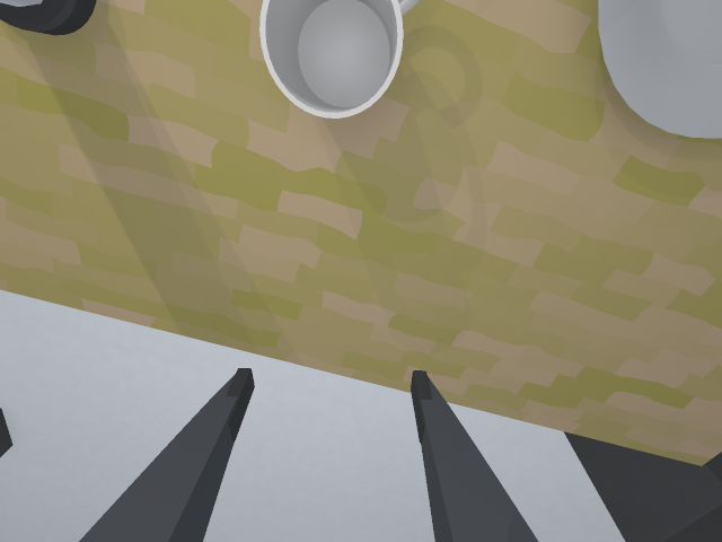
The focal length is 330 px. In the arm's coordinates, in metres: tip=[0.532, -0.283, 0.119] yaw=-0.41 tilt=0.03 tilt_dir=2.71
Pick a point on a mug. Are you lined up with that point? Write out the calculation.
Mug: at (333, 51)
Going straight down, the gripper lands at: (354, 222)
Offset right in the image ≈ -0.017 m
Offset up in the image ≈ 0.135 m
Image right, in the arm's axes = (cos(yaw), sin(yaw)) = (cos(-0.41), sin(-0.41)) = (0.917, -0.399)
Image up, in the arm's axes = (-sin(yaw), cos(yaw)) = (0.399, 0.917)
Move = offset right × image right + offset up × image up = -0.017 × (0.917, -0.399) + 0.135 × (0.399, 0.917) = (0.038, 0.131) m
New position = tip + move = (0.532, -0.283) + (0.038, 0.131) = (0.570, -0.152) m
Length of the move = √(0.038² + 0.131²) = 0.136 m
Lined up (within 0.02 m)? 0.136 ≥ 0.02, so no
